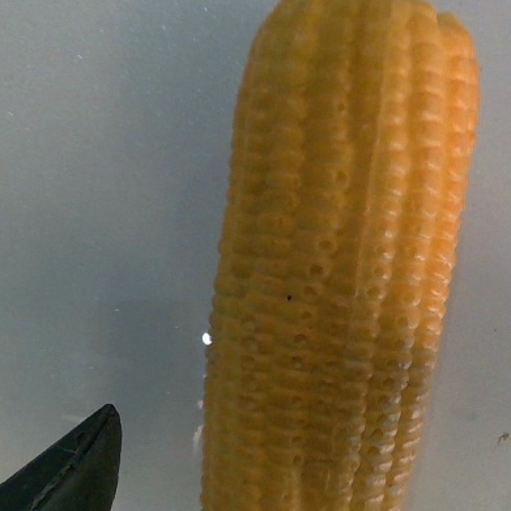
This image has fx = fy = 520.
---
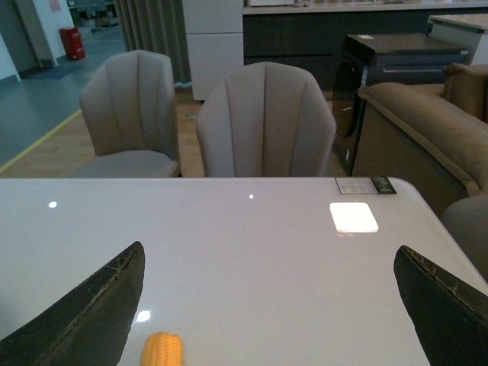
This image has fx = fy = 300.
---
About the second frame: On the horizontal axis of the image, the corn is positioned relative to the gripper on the left.
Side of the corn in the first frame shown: right.
